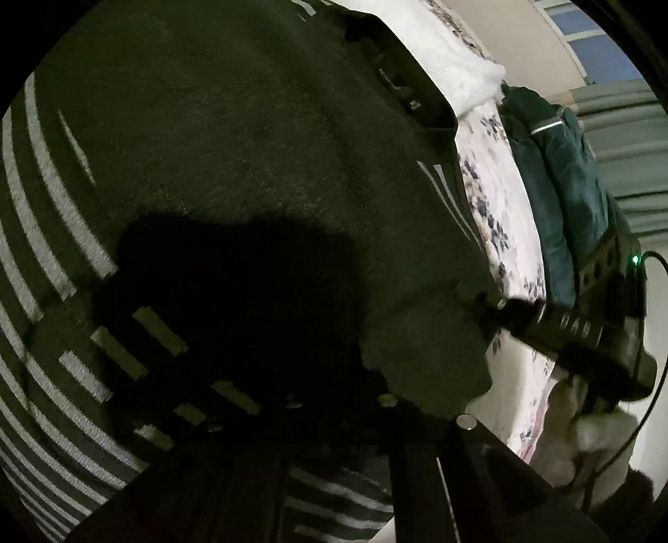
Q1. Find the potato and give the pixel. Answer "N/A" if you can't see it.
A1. N/A

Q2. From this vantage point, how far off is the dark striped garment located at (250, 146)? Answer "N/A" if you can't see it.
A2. 120 millimetres from the camera.

